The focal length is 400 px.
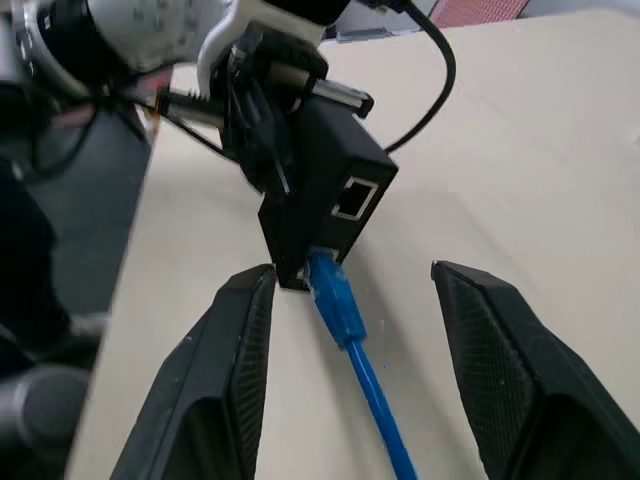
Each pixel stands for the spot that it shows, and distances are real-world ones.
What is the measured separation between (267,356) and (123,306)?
220 mm

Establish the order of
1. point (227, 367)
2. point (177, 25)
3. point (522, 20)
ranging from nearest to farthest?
point (227, 367) < point (177, 25) < point (522, 20)

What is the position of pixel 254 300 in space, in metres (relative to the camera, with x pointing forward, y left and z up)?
(0.077, 0.012, -0.012)

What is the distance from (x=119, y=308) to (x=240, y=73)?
0.187m

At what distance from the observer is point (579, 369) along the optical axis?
0.199 ft

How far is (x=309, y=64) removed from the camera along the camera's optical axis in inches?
6.61

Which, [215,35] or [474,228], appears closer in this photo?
[215,35]

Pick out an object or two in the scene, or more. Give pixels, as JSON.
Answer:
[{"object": "blue Ethernet cable", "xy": [345, 320]}]

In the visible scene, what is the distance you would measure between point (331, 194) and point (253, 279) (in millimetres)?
46

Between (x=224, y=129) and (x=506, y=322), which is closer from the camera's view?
(x=506, y=322)

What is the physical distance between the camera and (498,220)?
0.306 m

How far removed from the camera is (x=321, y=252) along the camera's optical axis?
0.138 metres

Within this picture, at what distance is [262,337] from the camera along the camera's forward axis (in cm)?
7.8

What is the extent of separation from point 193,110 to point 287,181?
0.074 meters

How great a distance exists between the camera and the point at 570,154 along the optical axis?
14.51 inches

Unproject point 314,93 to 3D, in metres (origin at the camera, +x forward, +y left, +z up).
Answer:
(0.171, 0.000, 0.064)

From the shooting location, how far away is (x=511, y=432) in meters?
0.064

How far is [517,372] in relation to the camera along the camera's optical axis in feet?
0.204
